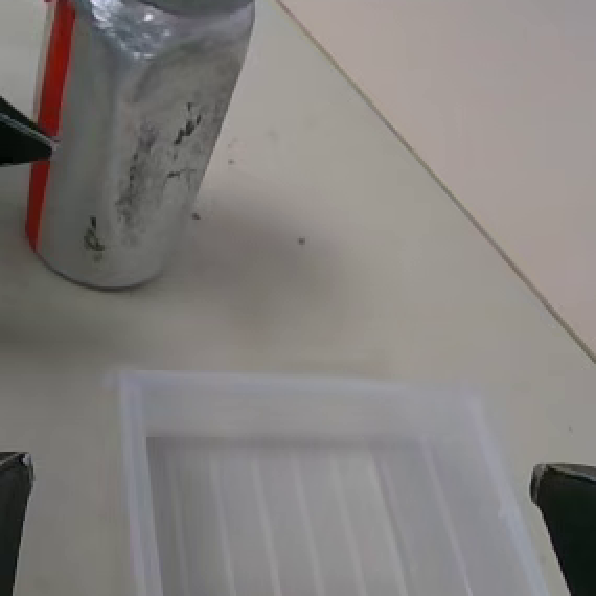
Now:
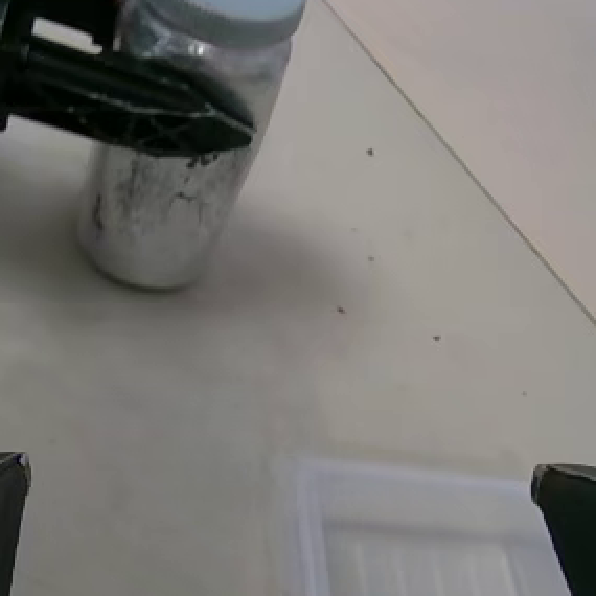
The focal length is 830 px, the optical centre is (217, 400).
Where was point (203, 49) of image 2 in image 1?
moved
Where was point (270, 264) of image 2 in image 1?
hidden
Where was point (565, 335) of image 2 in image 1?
[439, 231]
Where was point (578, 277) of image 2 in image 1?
[452, 171]
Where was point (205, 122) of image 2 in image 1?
moved
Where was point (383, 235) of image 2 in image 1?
[244, 131]
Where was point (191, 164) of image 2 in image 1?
moved
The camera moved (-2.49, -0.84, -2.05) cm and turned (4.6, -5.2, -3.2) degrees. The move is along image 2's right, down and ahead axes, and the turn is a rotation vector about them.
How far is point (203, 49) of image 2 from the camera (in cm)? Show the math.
Match in image 1: it moved, so can't triangulate
Estimated depth ≈ 23.1 cm
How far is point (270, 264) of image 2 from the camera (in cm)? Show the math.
Match in image 1: hidden, so can't triangulate
Estimated depth ≈ 32.2 cm
